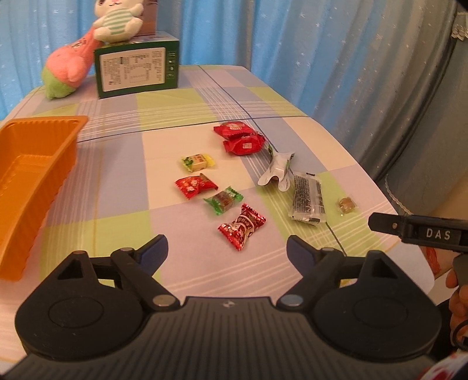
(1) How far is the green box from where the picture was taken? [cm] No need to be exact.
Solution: around 42cm
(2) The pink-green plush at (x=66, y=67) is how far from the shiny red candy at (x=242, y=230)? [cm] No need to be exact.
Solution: around 56cm
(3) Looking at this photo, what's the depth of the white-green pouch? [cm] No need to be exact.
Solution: around 30cm
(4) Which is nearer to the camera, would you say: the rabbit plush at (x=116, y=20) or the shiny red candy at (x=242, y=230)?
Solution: the shiny red candy
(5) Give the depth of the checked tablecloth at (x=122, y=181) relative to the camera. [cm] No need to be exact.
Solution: around 28cm
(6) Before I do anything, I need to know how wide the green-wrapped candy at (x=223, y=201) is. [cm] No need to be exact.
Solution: around 2cm
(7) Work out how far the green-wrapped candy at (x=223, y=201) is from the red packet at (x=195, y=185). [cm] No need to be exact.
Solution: around 4cm
